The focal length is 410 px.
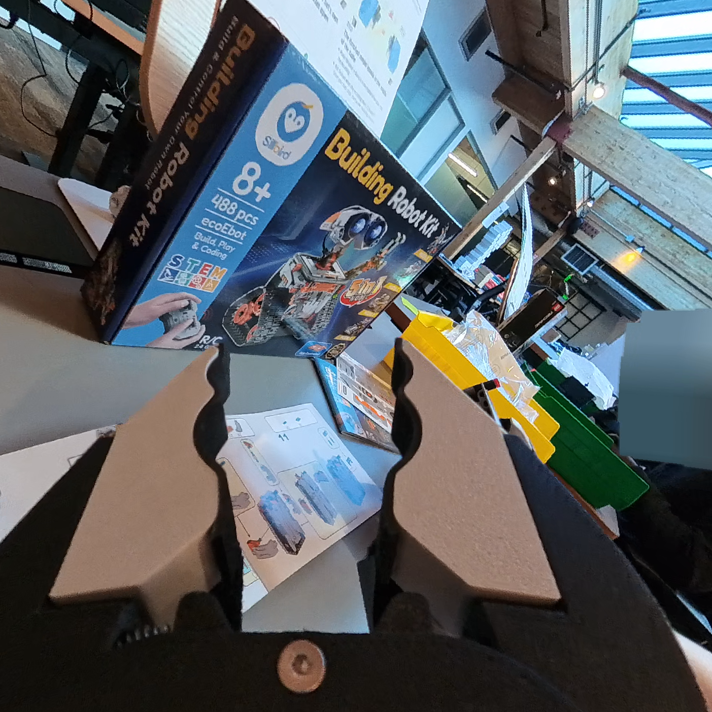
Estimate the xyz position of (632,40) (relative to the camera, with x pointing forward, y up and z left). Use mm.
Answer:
(5531, 3724, -3220)

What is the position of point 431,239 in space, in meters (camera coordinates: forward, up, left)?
(0.455, 0.121, -0.076)

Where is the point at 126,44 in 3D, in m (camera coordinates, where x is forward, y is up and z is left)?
(1.231, 0.936, 0.704)

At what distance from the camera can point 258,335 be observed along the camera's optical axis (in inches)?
15.50

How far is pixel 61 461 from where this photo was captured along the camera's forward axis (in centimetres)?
18.8

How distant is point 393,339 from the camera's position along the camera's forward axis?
85.6cm

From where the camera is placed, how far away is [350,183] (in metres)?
0.315

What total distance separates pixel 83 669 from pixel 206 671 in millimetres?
15

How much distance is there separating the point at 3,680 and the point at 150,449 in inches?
1.69

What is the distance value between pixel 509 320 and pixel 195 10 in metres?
1.138

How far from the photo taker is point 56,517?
2.60 inches

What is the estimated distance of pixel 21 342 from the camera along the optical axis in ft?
0.770

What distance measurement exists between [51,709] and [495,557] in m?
0.063

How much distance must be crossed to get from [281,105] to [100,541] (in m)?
0.241

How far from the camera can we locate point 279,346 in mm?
438

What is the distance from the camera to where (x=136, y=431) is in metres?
0.088

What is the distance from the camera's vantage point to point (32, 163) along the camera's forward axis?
1722 millimetres
